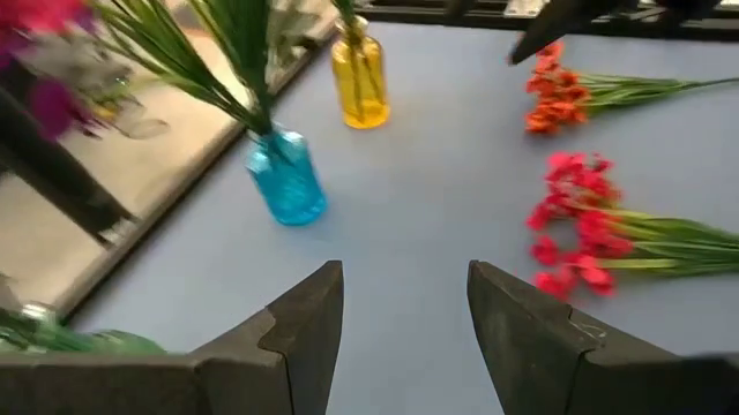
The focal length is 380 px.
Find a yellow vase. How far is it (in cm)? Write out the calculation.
Position in the image: (358, 50)
Endpoints: (353, 26), (366, 128)
Size in the image = √((366 − 353)² + (128 − 26)²) = 103 px
Actual size ≈ 12.4 cm
Distance from the camera = focal length × actual size ÷ size in the image = 380 × 12.4 ÷ 103 = 45.7 cm
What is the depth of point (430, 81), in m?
0.54
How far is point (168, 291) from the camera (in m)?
0.38
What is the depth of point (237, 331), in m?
0.07
